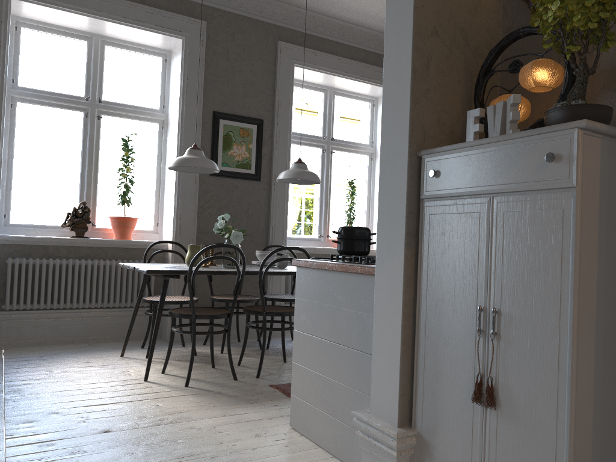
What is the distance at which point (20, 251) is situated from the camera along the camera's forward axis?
4.40 meters

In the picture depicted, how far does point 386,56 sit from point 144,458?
6.34 feet

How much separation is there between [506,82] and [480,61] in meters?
0.14

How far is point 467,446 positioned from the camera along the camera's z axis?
169 centimetres

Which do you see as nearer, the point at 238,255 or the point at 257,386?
the point at 257,386

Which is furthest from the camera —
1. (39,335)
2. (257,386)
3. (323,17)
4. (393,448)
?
(323,17)

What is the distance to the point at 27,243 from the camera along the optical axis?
4407 millimetres

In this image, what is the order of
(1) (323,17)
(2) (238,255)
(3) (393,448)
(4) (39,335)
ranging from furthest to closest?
(1) (323,17), (4) (39,335), (2) (238,255), (3) (393,448)

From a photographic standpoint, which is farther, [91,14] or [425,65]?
[91,14]

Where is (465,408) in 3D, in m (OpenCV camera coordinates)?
(0.43, 0.57, 1.71)

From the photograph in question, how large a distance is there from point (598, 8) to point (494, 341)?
1.04 metres

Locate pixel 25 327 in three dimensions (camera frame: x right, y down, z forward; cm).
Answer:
(-253, 80, 441)

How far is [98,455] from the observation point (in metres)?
2.27

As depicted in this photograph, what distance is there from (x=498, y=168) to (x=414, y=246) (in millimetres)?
455

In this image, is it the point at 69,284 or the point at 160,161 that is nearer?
the point at 69,284

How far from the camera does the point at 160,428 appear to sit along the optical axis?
8.59 ft

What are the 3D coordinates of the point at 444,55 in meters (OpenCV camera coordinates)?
(0.43, -0.67, 2.03)

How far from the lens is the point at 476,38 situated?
2.12 meters

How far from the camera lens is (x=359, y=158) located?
10.8m

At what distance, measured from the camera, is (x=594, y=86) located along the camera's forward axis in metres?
1.83

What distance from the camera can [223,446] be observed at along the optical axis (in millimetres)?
2423

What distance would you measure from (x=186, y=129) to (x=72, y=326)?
2002 mm

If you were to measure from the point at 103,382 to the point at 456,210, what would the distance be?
2674 millimetres
